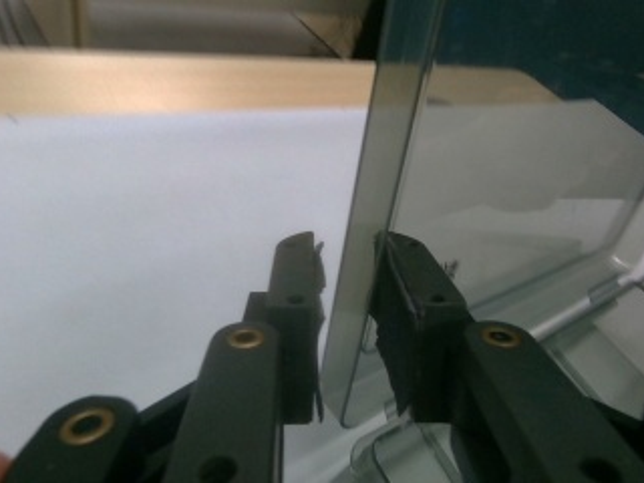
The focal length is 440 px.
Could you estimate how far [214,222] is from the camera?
7.90 inches

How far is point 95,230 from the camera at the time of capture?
6.89 inches

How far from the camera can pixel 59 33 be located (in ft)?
3.903

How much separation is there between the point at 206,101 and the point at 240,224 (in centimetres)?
13.9

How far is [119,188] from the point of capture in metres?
0.194

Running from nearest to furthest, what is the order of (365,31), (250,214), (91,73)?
(250,214), (91,73), (365,31)

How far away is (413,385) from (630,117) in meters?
0.161

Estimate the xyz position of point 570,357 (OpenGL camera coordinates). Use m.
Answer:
(0.124, -0.058, -0.223)

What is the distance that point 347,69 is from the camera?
1.371 ft

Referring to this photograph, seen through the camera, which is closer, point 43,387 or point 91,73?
point 43,387

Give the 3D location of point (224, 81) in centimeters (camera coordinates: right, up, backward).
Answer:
(-7.4, 12.1, -32.8)

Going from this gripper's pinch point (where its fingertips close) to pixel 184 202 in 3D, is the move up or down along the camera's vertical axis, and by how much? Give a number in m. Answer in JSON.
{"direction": "up", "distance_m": 0.026}

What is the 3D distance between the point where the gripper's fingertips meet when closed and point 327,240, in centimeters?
10.5

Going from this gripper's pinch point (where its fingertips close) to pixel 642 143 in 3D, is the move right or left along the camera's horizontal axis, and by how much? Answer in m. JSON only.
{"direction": "right", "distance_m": 0.130}

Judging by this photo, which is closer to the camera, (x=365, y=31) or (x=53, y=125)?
(x=53, y=125)

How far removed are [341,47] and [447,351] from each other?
2.004 metres

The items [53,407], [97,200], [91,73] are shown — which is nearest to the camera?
[53,407]

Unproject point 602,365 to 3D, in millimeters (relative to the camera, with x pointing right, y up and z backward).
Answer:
(143, -63, -228)

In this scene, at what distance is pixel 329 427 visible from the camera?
6.19 inches

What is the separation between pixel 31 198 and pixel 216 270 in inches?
3.20

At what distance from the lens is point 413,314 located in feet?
0.237

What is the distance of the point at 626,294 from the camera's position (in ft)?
0.731

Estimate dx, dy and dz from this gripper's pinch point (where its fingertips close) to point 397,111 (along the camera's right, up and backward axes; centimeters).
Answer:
(0.9, 3.1, 3.3)

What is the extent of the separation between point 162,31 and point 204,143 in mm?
1405

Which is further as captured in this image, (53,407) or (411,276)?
(53,407)

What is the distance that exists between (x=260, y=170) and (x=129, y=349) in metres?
0.121

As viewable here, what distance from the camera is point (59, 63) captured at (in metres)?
0.274
